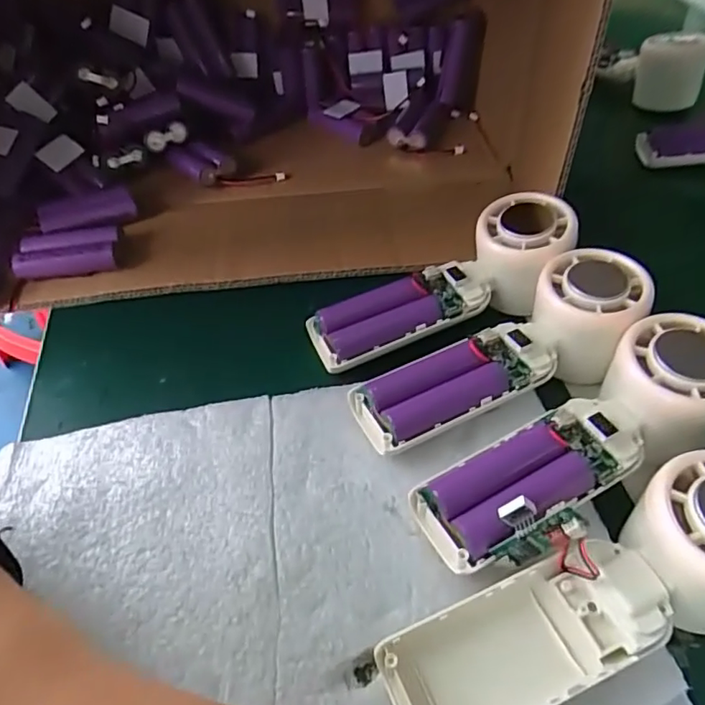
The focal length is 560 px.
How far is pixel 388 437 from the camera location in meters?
0.267

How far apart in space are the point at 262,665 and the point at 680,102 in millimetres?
580

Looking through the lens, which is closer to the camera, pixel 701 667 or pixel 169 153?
pixel 701 667

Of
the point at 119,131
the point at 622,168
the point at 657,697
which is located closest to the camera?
the point at 657,697

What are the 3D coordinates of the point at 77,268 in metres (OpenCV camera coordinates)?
(-0.183, -0.056, 0.374)

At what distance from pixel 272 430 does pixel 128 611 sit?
0.101 m

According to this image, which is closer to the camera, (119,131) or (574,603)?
(574,603)

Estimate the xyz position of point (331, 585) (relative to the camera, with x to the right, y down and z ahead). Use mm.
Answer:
(-9, 98, 236)

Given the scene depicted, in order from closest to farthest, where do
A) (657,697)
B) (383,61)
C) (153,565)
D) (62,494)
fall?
(657,697), (153,565), (62,494), (383,61)

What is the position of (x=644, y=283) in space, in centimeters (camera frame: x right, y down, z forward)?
(15.0, -3.5, 28.8)

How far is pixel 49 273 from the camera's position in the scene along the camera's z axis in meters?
0.374

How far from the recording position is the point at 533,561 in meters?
0.224

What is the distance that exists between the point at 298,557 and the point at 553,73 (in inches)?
15.33

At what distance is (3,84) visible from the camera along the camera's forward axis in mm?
441

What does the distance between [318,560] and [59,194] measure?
338 mm

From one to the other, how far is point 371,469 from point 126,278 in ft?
0.718

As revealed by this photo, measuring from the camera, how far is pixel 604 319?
27.9 centimetres

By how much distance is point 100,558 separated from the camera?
0.249m

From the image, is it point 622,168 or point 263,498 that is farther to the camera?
point 622,168

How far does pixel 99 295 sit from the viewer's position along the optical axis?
0.371 meters

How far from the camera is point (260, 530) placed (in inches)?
9.86

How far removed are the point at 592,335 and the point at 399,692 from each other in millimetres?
188

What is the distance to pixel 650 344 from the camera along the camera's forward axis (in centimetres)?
26.1
